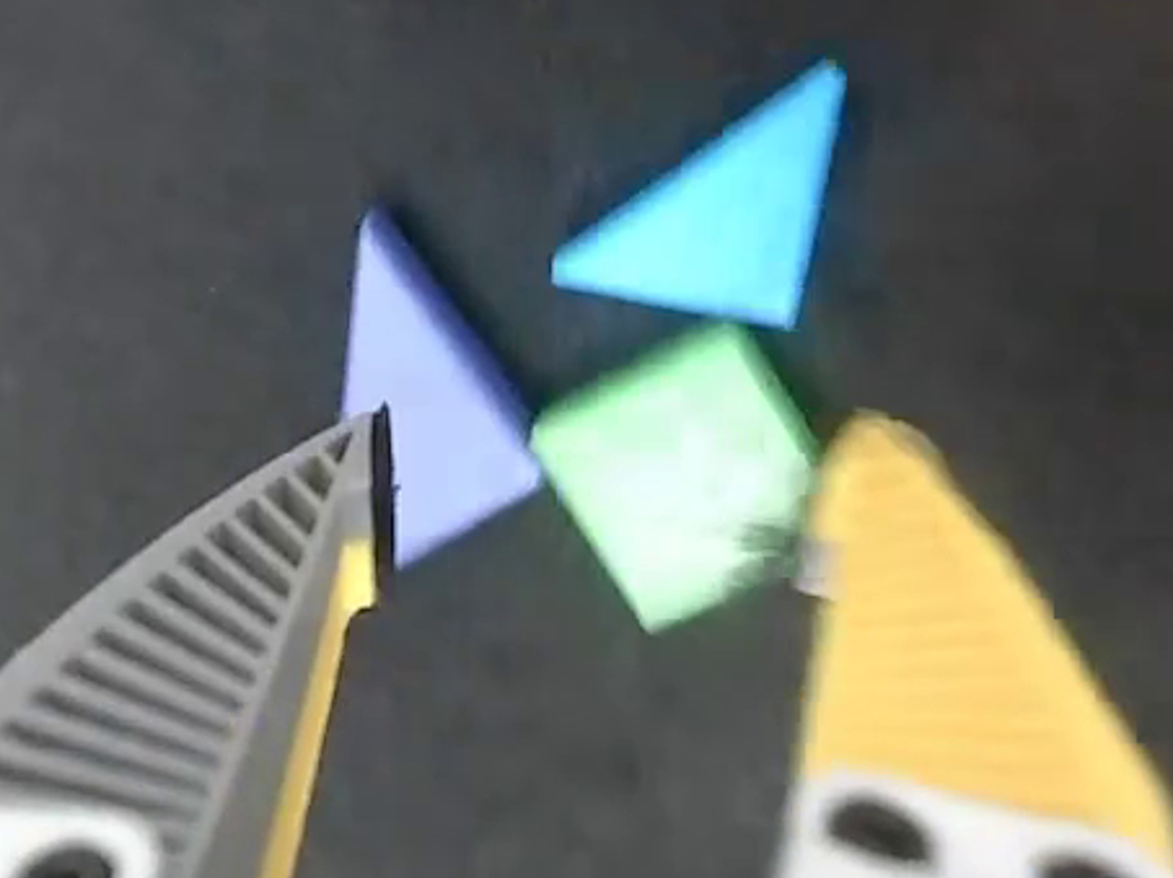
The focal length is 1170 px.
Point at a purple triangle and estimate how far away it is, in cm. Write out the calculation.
Pixel: (428, 400)
Edges: (362, 215), (476, 524)
Apparent size = √((476 − 362)² + (524 − 215)²) = 329 px
Actual size ≈ 5.1 cm
Depth = focal length × actual size / apparent size = 1170 × 5.1 / 329 = 18.1 cm
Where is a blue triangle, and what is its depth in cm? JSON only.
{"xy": [721, 216], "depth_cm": 15.7}
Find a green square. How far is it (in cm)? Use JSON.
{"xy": [679, 477], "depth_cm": 16.3}
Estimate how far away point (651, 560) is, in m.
0.168
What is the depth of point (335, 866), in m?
0.215
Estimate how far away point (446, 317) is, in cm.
17.7
